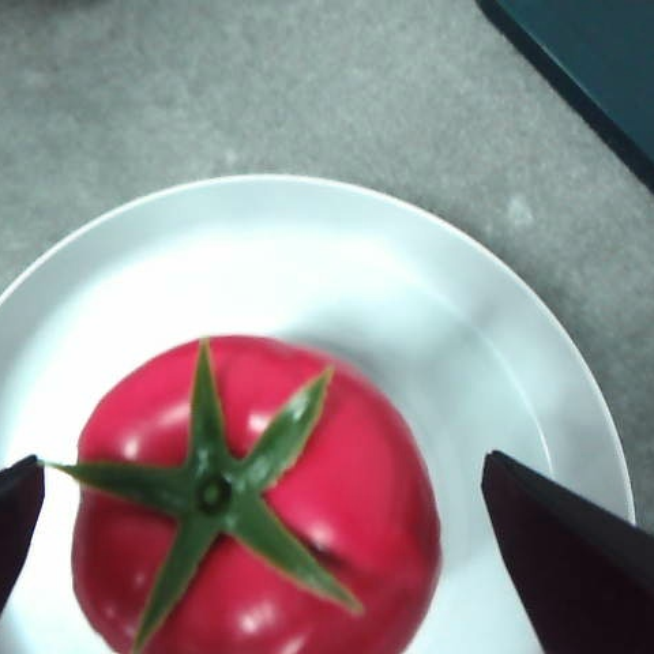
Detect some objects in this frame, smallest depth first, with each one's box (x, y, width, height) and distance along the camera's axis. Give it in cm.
dark green object: [52, 341, 310, 310]; 10.9 cm
red tomato: [72, 337, 368, 317]; 11.3 cm

